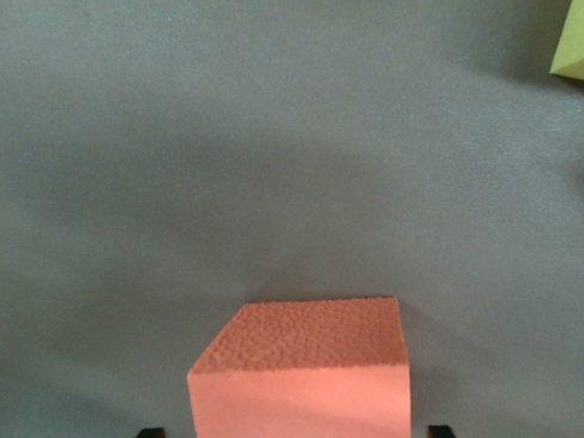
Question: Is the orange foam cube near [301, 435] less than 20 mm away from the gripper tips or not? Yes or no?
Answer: No.

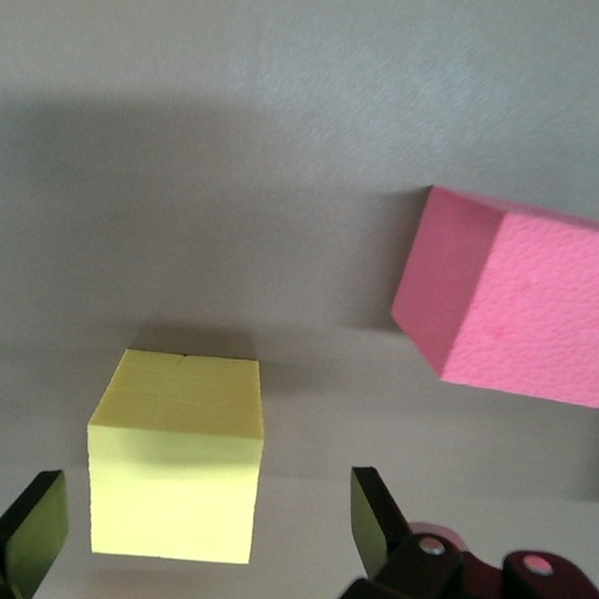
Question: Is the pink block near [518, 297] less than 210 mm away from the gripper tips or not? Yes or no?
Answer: Yes.

